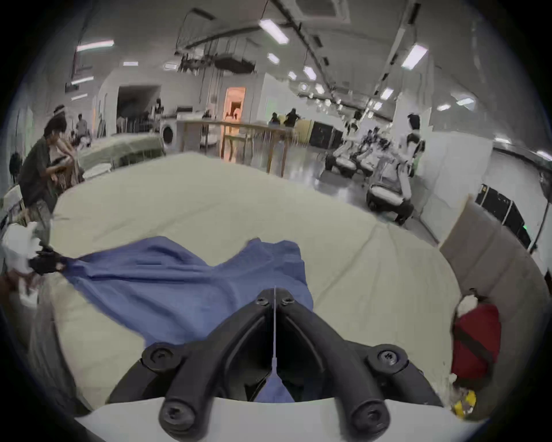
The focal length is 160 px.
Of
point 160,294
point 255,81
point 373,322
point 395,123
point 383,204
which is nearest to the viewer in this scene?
point 160,294

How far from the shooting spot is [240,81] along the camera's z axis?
5382 mm

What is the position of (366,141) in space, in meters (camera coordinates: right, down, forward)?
(1.969, -1.728, 2.927)

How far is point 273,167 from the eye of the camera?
284.3 cm

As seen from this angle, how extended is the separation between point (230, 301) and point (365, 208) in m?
2.289

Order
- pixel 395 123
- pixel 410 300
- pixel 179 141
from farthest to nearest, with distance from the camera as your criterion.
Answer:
pixel 395 123 → pixel 179 141 → pixel 410 300

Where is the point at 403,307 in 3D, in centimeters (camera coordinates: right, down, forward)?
(34.7, 23.4, 31.5)

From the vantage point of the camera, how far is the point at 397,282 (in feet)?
1.281

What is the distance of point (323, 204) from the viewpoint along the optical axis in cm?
74.4

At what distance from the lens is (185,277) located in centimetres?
28.9

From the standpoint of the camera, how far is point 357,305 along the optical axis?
0.318 m

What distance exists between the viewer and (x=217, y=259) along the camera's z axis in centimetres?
36.1

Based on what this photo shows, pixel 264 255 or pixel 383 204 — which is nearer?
pixel 264 255

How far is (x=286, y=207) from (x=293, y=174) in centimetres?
216.5

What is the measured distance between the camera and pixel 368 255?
0.486m

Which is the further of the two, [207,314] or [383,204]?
[383,204]

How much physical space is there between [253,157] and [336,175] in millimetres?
1781

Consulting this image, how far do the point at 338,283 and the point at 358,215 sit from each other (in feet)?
1.575

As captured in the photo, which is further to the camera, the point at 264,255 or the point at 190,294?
the point at 264,255

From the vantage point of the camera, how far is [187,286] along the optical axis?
0.281 metres

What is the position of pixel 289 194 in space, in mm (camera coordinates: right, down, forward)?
(65, -127, 764)

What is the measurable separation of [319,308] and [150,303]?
33.7 centimetres

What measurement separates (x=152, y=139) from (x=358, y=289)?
2.353 metres
